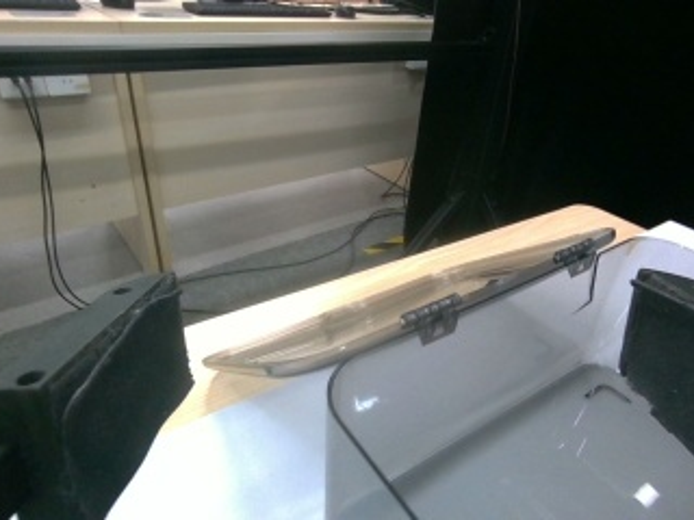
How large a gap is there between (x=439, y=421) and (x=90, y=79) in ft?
3.810

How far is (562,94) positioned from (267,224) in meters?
1.106

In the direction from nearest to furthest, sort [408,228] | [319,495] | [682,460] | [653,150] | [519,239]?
[319,495] → [682,460] → [519,239] → [653,150] → [408,228]

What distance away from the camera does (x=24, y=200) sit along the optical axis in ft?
3.672

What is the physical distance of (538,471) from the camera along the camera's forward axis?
0.793 feet

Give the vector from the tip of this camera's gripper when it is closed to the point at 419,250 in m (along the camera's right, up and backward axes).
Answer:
(0.226, 0.039, -1.422)

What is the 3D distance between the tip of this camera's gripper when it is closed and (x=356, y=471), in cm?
6.4

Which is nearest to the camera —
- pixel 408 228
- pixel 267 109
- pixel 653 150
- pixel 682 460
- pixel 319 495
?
pixel 319 495

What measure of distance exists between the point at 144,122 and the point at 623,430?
1.241m

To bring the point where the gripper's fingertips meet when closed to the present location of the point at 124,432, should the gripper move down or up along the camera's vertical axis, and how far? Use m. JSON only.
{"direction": "down", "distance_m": 0.019}

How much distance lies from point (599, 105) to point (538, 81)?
0.180 meters

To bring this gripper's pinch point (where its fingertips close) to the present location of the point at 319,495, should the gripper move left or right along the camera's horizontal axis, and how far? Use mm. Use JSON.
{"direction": "left", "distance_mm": 25}

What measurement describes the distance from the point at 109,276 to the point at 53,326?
23.9 centimetres

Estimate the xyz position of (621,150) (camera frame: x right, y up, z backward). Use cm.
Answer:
(69.7, 27.8, -117.5)

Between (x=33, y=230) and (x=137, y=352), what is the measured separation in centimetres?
131.4

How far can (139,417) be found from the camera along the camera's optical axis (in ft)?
0.251

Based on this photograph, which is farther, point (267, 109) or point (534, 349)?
point (267, 109)

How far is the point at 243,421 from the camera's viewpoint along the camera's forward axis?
25.6 cm

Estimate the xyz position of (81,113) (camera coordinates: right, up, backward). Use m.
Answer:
(-0.620, 0.342, -1.105)

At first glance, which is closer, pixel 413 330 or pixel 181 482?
pixel 413 330

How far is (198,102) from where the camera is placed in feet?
4.153

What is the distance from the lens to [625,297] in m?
0.287

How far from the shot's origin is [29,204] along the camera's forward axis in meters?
1.128

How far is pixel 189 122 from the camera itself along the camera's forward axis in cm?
128.0

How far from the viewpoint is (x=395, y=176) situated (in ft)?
7.156

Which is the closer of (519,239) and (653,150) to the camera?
(519,239)

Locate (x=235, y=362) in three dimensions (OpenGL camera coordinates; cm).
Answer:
(-6.9, -6.4, -29.5)
